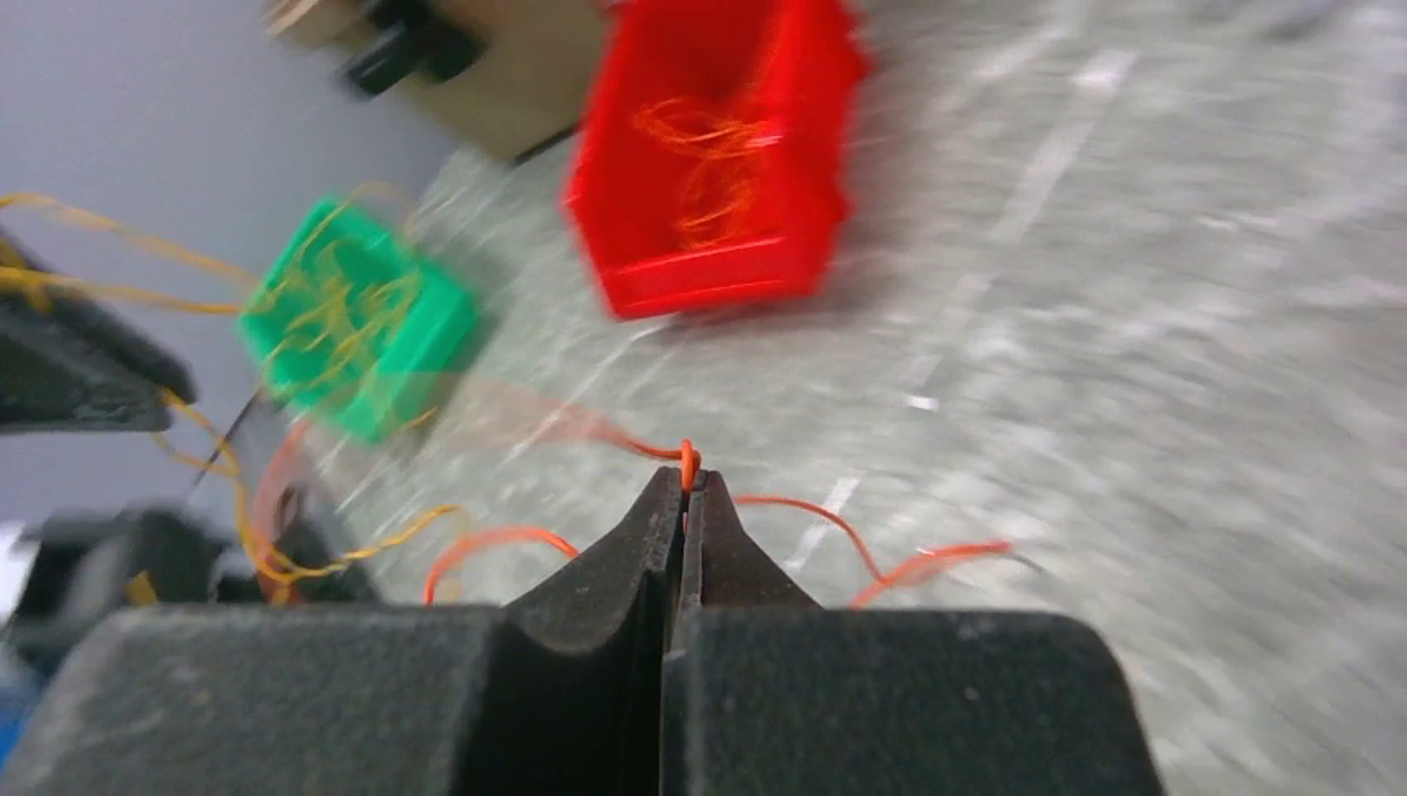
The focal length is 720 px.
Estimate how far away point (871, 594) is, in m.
0.273
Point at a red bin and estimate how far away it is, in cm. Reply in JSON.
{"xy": [705, 203], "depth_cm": 40.0}
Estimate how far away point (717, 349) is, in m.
0.366
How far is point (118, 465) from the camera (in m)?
0.609
